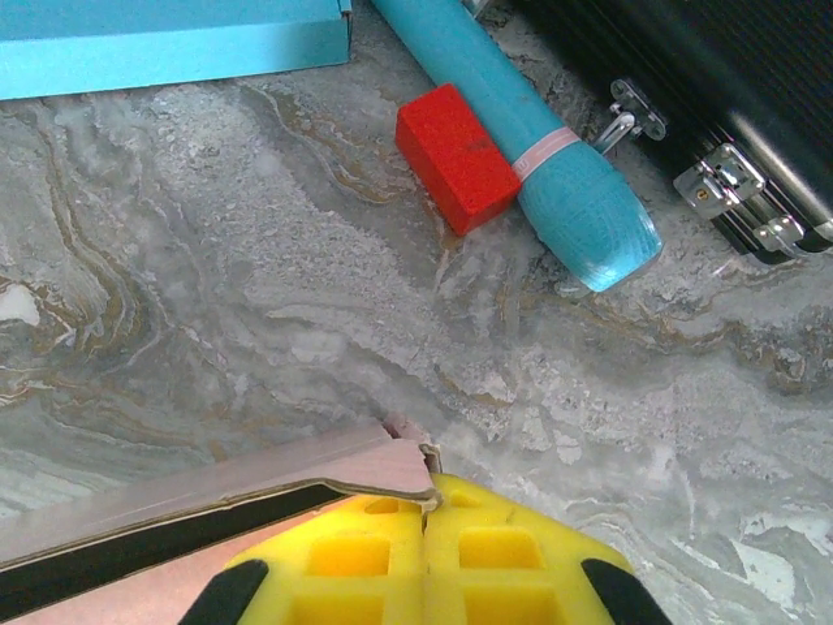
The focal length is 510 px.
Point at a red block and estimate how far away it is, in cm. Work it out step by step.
Pixel: (449, 150)
Edge pixels: (422, 179), (488, 135)
Size in pixels = √((488 − 422)² + (179 − 135)²) = 79 px
Physical size ≈ 3.6 cm
Depth = focal length × physical size / size in pixels = 510 × 3.6 / 79 = 23.2 cm
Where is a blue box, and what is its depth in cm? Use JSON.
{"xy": [61, 46], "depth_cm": 21.8}
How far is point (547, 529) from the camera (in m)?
0.071
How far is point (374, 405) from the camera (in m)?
0.230
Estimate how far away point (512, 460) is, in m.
0.233
